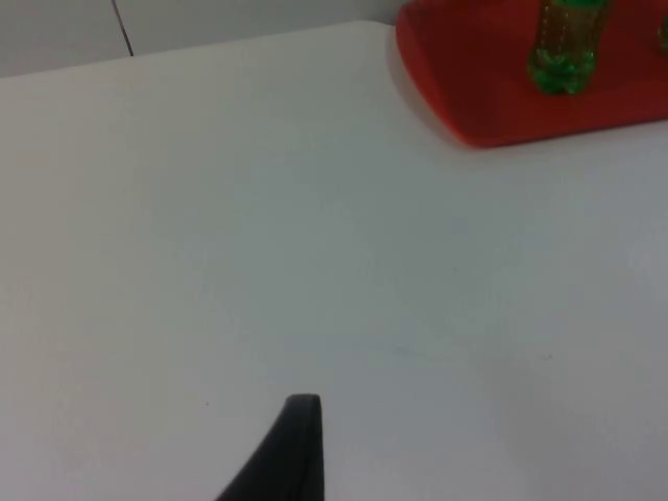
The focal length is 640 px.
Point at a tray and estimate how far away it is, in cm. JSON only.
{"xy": [464, 49], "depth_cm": 69.9}
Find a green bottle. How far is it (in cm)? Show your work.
Pixel: (562, 60)
Opposite edges: (536, 39), (596, 50)
Apparent size = sqrt((596 - 536)^2 + (50 - 39)^2) = 61 px
Real size ≈ 5.7 cm
Distance = focal length * real size / apparent size = 640 * 5.7 / 61 = 59.8 cm
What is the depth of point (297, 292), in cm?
50.3
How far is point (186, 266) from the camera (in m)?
0.53
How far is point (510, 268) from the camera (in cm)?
51.0
